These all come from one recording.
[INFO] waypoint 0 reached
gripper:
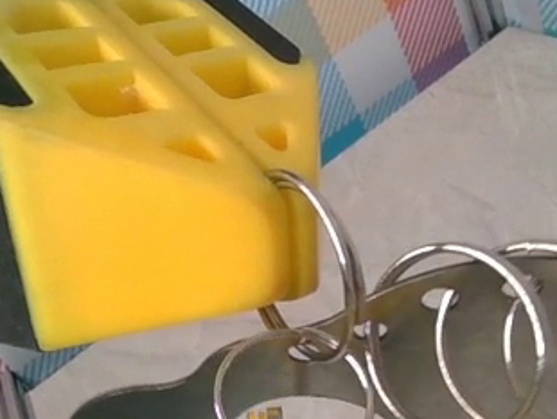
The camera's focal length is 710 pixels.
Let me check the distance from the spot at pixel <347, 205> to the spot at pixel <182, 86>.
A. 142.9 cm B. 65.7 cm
B
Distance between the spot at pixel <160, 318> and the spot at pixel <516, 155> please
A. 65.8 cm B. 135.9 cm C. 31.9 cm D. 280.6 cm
A
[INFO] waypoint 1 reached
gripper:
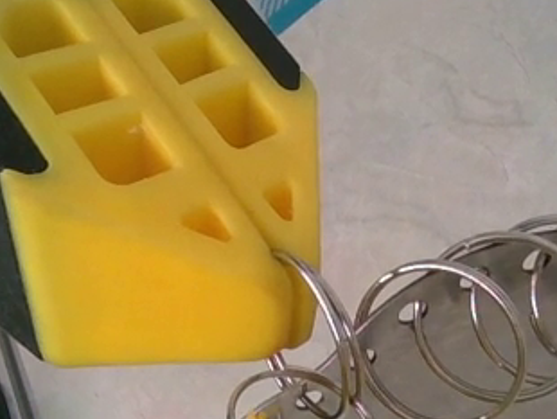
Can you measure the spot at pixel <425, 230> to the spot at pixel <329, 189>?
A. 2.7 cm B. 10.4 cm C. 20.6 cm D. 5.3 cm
B
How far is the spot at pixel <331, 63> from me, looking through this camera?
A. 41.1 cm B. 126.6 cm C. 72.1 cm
C
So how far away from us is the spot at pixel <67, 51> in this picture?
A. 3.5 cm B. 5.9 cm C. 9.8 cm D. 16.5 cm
C
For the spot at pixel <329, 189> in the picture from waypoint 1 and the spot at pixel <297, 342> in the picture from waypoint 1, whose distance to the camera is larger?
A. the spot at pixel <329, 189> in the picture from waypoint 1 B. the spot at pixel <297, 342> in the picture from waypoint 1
A
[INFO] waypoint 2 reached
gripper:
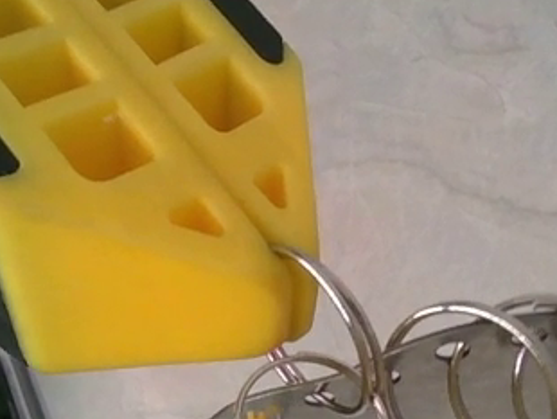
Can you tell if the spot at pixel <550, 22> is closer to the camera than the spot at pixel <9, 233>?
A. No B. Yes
A
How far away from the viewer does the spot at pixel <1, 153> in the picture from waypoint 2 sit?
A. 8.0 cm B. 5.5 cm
A
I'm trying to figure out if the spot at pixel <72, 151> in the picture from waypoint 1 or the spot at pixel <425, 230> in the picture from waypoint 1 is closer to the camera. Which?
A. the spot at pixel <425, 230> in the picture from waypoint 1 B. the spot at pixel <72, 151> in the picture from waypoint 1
B
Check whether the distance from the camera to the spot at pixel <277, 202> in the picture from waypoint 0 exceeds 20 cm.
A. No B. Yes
A
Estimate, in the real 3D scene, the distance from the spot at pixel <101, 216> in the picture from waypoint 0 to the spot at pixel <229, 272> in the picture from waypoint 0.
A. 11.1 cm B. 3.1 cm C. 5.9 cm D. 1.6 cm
D
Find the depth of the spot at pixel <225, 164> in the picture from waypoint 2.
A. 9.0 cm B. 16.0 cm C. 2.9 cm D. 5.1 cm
A
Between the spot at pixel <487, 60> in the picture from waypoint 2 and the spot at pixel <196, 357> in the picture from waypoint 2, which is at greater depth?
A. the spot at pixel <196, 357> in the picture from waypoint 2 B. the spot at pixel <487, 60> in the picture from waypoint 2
B
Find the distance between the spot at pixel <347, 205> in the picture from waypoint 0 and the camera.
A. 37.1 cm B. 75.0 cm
B
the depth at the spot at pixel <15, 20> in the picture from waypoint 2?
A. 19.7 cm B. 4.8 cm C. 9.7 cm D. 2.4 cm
C
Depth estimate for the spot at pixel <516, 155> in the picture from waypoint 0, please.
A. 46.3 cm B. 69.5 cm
B
